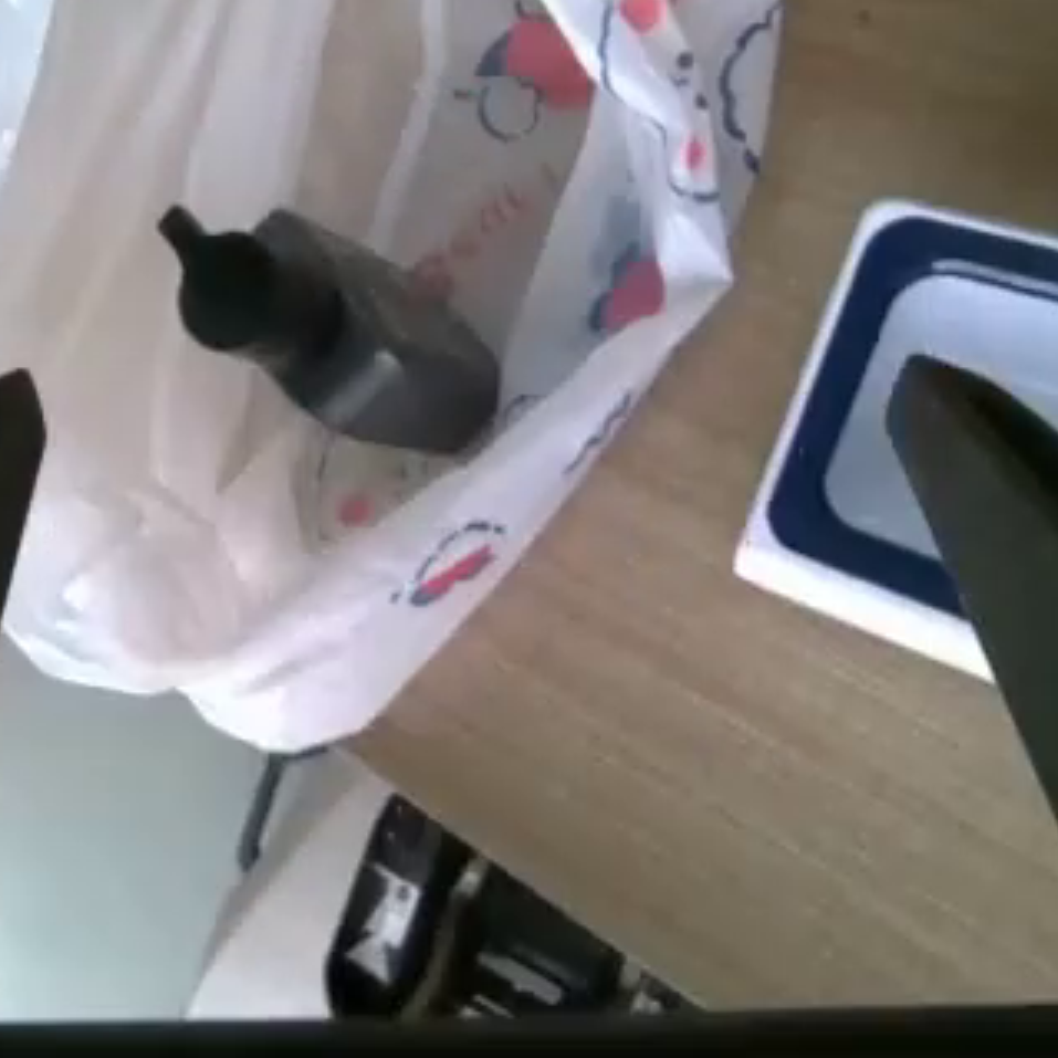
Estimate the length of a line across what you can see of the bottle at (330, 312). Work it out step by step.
Real size ≈ 4.9 cm
Edges: (283, 392), (368, 250)
Size in the image = √((368 − 283)² + (392 − 250)²) = 165 px
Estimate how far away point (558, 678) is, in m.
0.362
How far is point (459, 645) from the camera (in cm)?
38.0
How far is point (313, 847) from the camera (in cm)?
114.1
